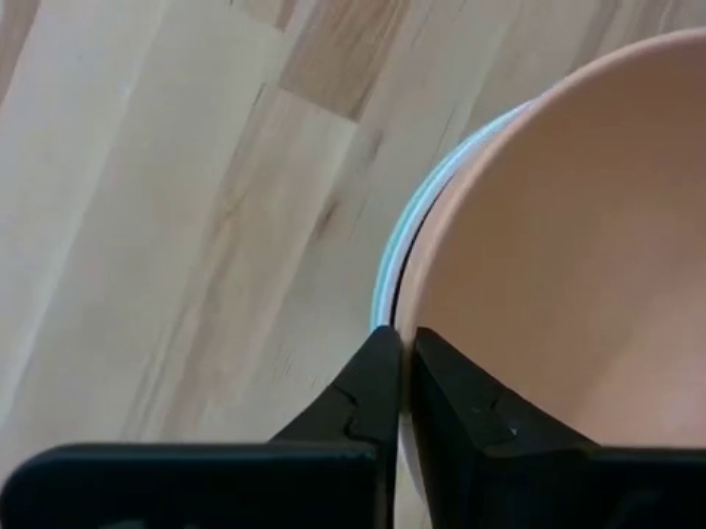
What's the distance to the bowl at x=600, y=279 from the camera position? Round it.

0.13 metres.

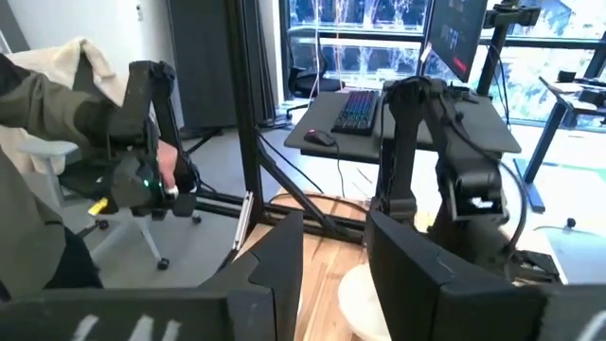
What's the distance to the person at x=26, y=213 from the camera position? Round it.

0.72 metres.

